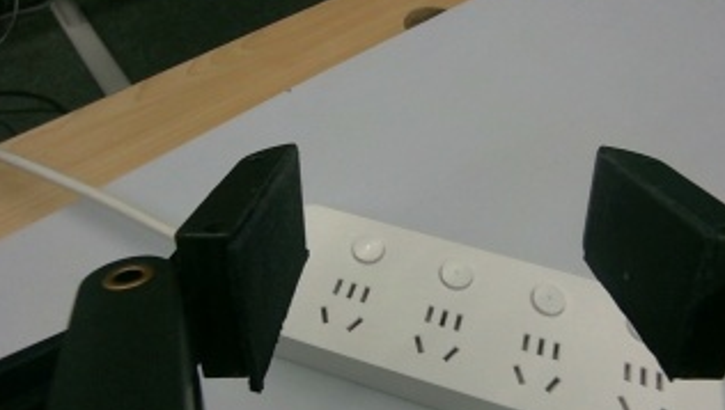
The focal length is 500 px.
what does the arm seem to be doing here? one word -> Reaching
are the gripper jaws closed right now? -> No, they're wide open.
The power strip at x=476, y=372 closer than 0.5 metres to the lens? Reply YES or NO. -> YES
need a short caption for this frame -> Gripper over a white power strip
